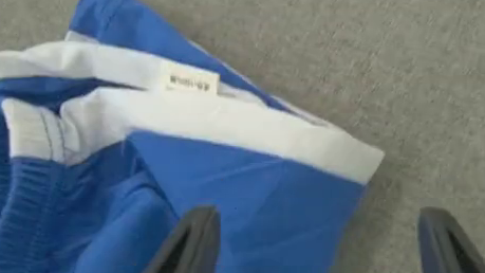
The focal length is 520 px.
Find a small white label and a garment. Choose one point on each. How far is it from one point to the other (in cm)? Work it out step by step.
Small white label: pixel (183, 77), depth ≈ 18.8 cm
Garment: pixel (75, 153), depth ≈ 18.8 cm
Offset in the image plane ≈ 4.8 cm
Depth offset = 18.8 − 18.8 = 0.0 cm
Total distance = √(offset in the image plane² + depth offset²) = √(4.8² + 0.0²) = 4.8 cm
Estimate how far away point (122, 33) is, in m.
0.208
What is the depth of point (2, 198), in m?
0.184
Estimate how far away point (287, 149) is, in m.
0.172
